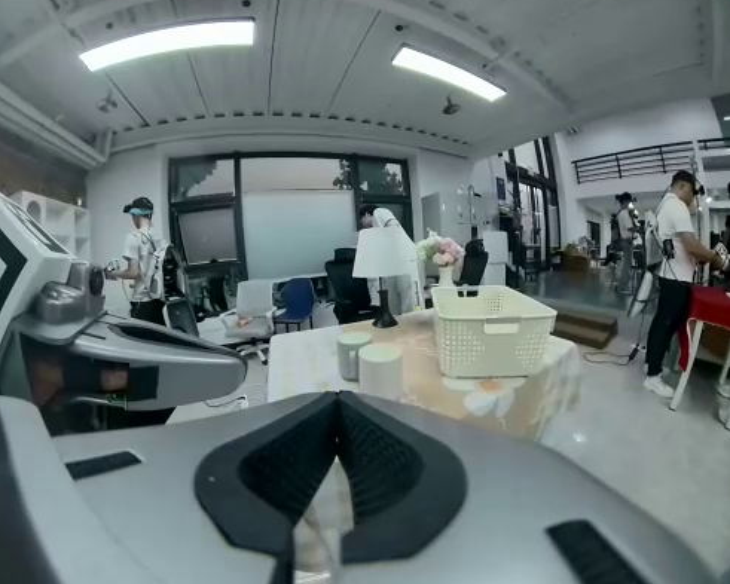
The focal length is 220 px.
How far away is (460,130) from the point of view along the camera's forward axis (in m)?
2.889

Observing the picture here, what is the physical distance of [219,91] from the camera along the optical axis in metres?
1.501

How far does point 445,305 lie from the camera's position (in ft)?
2.490

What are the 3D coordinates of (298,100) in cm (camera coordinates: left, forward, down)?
(71.7, 198.0, -217.5)

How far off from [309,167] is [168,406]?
3.371 meters

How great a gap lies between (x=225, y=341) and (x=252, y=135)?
8.349 feet

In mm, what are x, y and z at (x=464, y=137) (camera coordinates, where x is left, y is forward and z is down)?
(-1684, 3104, -2504)

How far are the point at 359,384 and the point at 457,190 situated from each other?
3291 millimetres

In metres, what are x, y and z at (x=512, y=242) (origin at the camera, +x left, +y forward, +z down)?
(-2.623, 3.602, -0.842)

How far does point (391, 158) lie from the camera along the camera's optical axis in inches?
129.08

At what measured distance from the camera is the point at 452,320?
437mm

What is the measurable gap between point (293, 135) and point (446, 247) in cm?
262.8

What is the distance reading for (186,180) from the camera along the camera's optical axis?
223.2 centimetres

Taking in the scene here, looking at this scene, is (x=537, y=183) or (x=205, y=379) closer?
(x=205, y=379)

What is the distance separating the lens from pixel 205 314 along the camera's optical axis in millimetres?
2558

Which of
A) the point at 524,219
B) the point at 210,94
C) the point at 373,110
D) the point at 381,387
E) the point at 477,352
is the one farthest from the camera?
the point at 524,219

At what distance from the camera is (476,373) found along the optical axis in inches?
17.71

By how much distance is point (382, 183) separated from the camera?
3285mm

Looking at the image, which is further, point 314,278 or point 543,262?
point 543,262

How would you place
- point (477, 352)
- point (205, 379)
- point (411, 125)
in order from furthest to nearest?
point (411, 125) → point (477, 352) → point (205, 379)

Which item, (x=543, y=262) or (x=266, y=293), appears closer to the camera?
(x=266, y=293)

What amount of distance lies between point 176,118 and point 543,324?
3512 millimetres

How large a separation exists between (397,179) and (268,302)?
2.718 m
